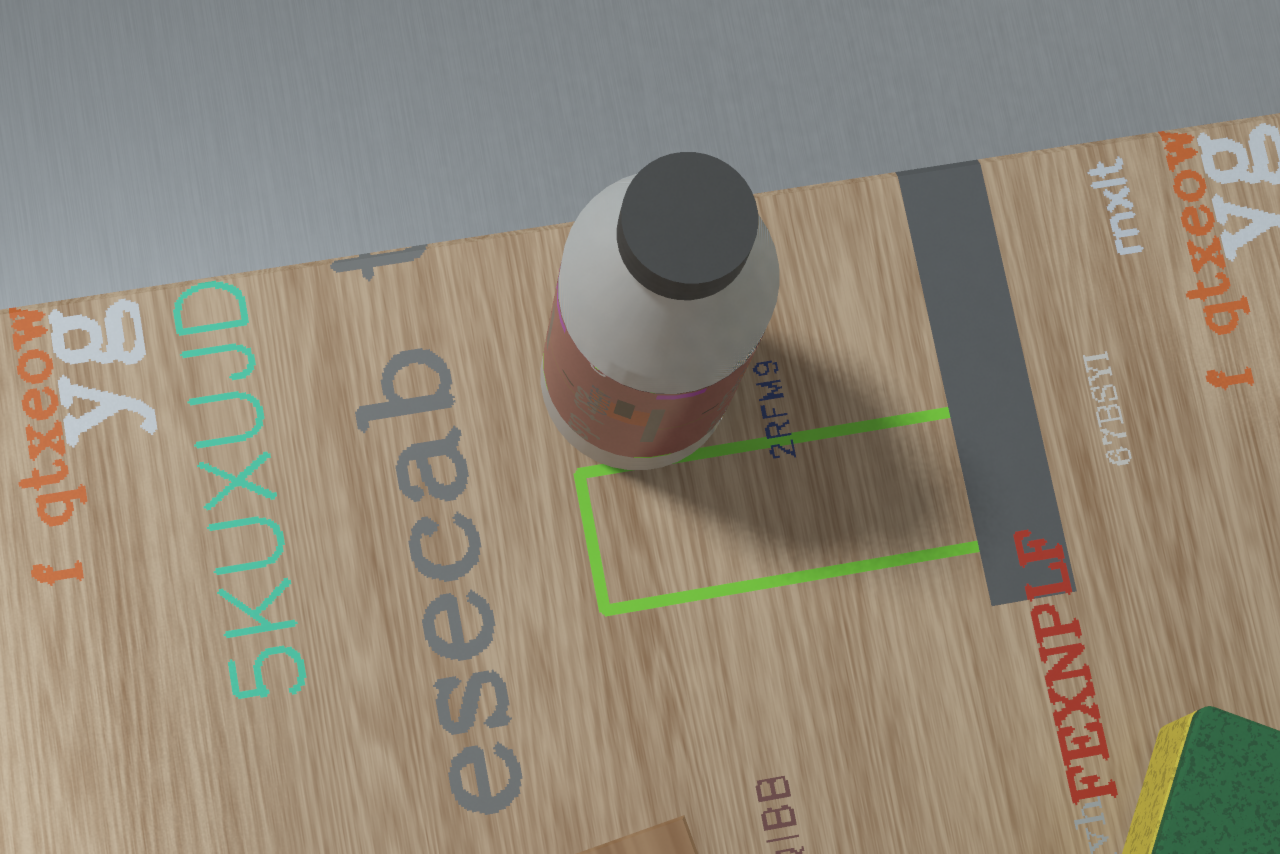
- Not the pixel distance, the real one: how far is pixel 550,350 from the bottle seen at 657,311? In millimeters, please. Just the number.
= 77
- Not the pixel distance, the real one: how far is pixel 1013,764 from pixel 675,415? In millimeters, please. Just the number.
= 136
- Not the pixel distance, the real one: how far is pixel 1168,770 from pixel 555,209? In millimeters, please. Just the number.
= 1021
- Not the pixel distance, the real one: how far is pixel 760,414 from pixel 616,434? In millimeters, please. Just the number.
= 56
- Looking at this photo, what's the depth of the bottle seen at 657,311? In millimeters, please. Just the number.
= 605
- Say the depth of pixel 760,414. In millimeters, please. Just the number.
= 723
- closer one? pixel 1168,770 / pixel 555,209
= pixel 1168,770
- Checking: how far is pixel 616,434 from my camera right now? In millimeters, please. Just the number.
= 681
